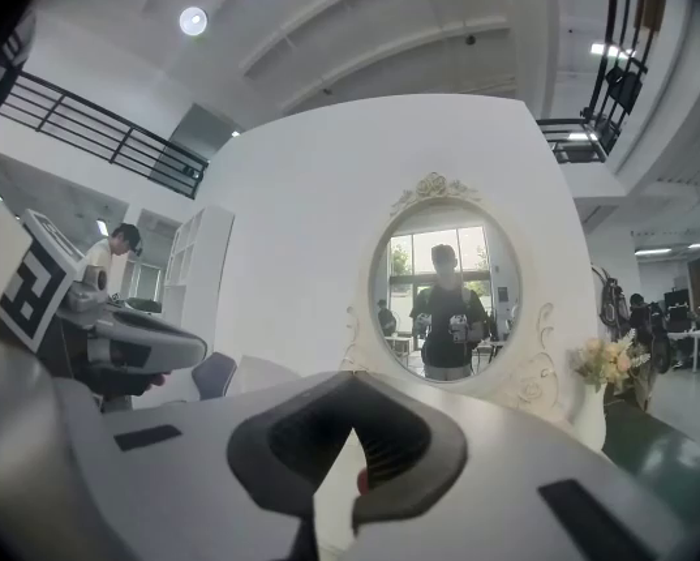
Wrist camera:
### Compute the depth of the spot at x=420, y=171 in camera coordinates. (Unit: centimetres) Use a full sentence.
The estimated depth of the spot at x=420, y=171 from the camera is 66 centimetres.

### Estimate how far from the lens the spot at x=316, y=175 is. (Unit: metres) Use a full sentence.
The spot at x=316, y=175 sits 1.00 metres from the camera.

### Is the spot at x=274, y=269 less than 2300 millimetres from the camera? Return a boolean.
true

